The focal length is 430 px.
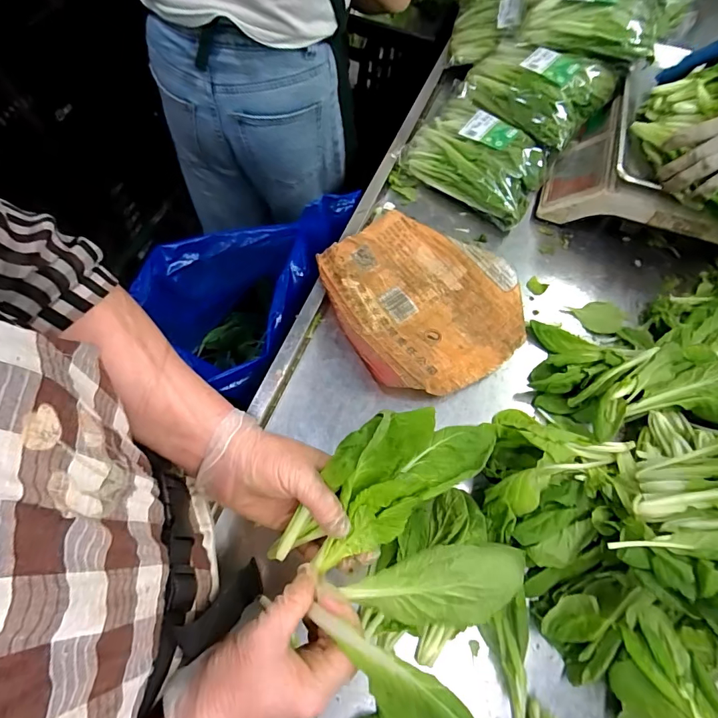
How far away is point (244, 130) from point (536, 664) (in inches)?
33.22

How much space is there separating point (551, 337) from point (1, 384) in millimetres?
567

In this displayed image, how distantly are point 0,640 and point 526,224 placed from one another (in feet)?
2.309

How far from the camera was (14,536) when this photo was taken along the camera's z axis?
0.585 ft

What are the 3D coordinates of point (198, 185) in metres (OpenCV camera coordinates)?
(-0.339, -0.366, 0.906)

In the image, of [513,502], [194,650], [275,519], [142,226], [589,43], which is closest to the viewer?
[194,650]

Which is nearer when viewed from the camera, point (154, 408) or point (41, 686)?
point (41, 686)

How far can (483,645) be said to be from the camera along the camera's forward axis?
1.460 ft

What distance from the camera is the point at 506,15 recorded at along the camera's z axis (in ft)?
2.431

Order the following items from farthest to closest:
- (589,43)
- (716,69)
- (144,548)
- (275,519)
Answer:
(589,43), (716,69), (275,519), (144,548)

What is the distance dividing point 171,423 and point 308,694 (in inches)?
8.30

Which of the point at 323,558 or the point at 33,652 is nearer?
the point at 33,652

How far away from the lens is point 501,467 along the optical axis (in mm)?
473

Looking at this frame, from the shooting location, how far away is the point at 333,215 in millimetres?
684

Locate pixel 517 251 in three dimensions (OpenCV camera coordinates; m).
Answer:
(0.238, -0.162, 0.647)

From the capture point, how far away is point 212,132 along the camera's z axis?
2.453 ft

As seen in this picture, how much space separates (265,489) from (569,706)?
376 mm

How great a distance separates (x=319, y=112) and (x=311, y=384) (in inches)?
19.59

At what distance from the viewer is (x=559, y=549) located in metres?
0.436

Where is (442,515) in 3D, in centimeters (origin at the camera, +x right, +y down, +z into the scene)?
(9.2, 17.3, 47.5)

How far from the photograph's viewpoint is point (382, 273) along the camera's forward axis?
61.2 cm

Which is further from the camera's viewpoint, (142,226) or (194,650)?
(142,226)

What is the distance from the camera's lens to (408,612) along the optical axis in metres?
0.327
